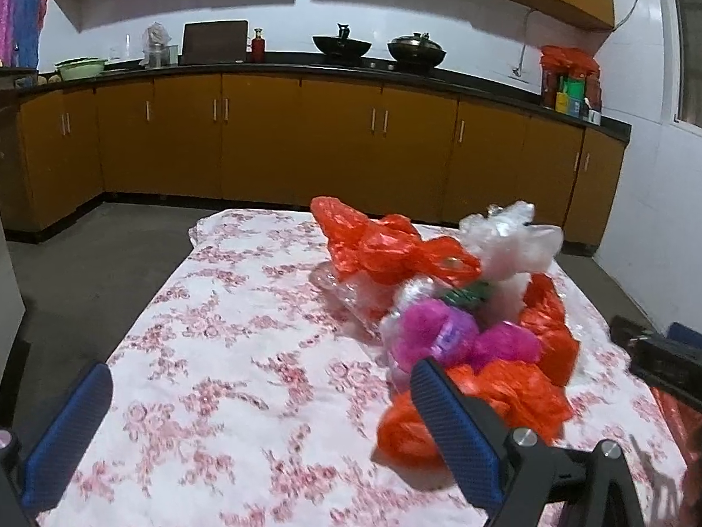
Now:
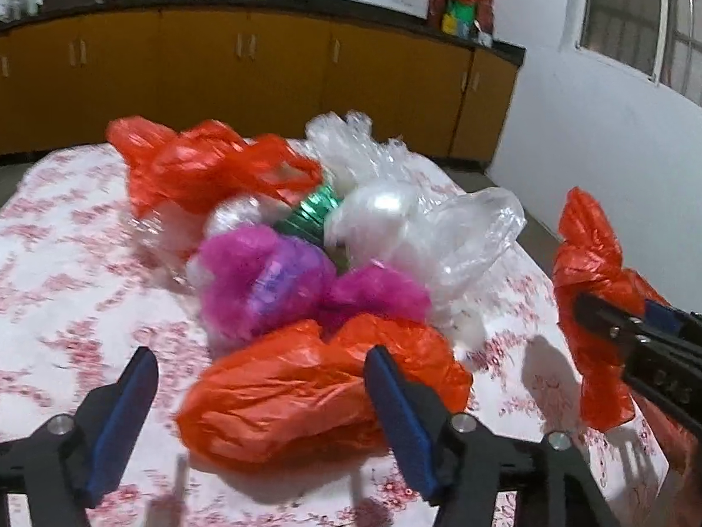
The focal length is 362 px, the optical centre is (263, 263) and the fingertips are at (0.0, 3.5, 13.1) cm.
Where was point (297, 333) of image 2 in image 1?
[459, 372]
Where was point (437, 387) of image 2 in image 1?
[540, 414]
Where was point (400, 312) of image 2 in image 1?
[519, 362]
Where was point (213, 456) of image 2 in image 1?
[395, 451]
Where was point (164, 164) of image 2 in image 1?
[373, 246]
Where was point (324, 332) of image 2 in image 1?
[474, 372]
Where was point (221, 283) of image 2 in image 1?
[413, 336]
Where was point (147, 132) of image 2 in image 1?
[346, 213]
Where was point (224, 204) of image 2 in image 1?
[410, 280]
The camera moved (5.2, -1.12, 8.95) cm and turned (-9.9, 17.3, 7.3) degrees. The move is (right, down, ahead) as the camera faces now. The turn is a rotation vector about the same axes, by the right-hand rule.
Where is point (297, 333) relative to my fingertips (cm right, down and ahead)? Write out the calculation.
In image 1: (459, 372)
Lens distortion: too large to triangulate
Estimated depth ≈ 14.2 cm
Right of the camera = (x - centre x) * depth / focal length = (297 - 263) * 14.2 / 362 = 1.3 cm
Down from the camera = (y - centre y) * depth / focal length = (333 - 263) * 14.2 / 362 = 2.7 cm
From the fingertips = (right, down, depth) - fingertips = (1.3, 2.7, 14.2) - (0.0, 3.5, 13.1) = (1.3, -0.8, 1.1) cm
Would the fingertips close on that exact spot? maybe
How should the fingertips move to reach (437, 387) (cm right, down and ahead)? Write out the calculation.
In image 1: (540, 414)
Lens distortion: too large to triangulate
Estimated depth ≈ 14.3 cm
Right of the camera ≈ 7.9 cm
Down from the camera ≈ 5.6 cm
From the fingertips = (right, down, depth) - fingertips = (7.9, 5.6, 14.3) - (0.0, 3.5, 13.1) = (7.9, 2.1, 1.2) cm
Would the fingertips close on that exact spot? no
